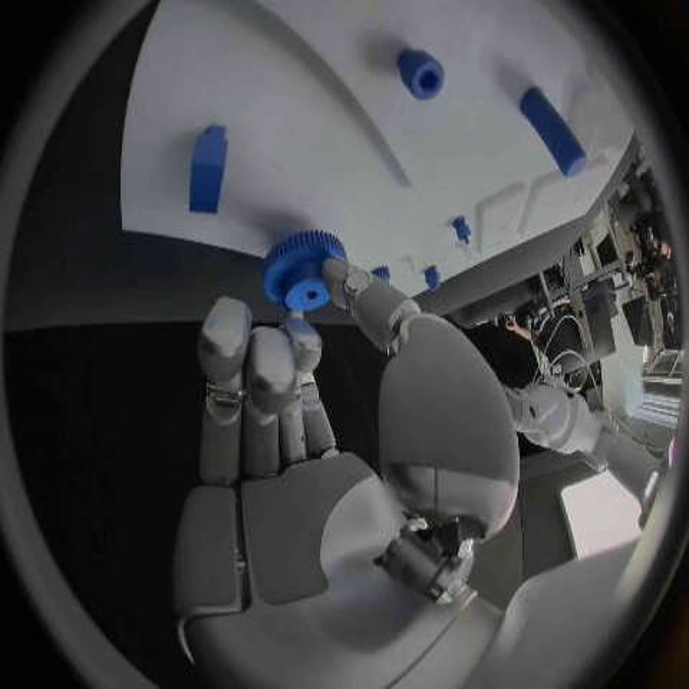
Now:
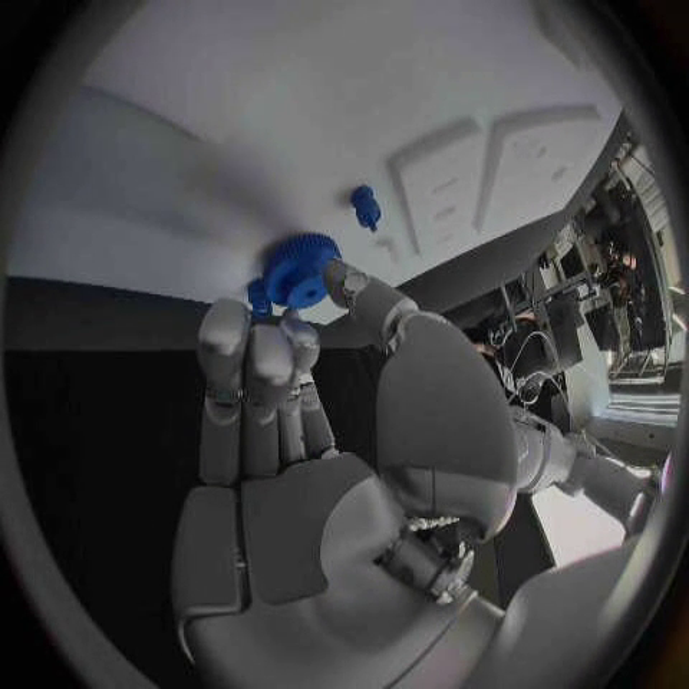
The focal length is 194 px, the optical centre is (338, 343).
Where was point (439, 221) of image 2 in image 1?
[497, 233]
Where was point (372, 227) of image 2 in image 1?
[467, 242]
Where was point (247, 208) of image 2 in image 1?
[402, 224]
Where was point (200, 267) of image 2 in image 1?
[353, 255]
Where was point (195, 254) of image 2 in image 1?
[357, 247]
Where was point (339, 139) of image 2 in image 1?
[460, 196]
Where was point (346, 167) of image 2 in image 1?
[457, 208]
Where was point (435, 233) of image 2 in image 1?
[493, 239]
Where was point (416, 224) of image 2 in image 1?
[484, 236]
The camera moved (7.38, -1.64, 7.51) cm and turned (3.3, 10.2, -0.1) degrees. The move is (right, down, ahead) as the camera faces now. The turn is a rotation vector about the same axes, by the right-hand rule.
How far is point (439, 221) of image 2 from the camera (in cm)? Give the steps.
Match in image 1: (497, 233)
Lens distortion: too large to triangulate
Estimated depth ≈ 12.9 cm
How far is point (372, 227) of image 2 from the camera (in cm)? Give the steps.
Match in image 1: (467, 242)
Lens distortion: too large to triangulate
Estimated depth ≈ 9.7 cm
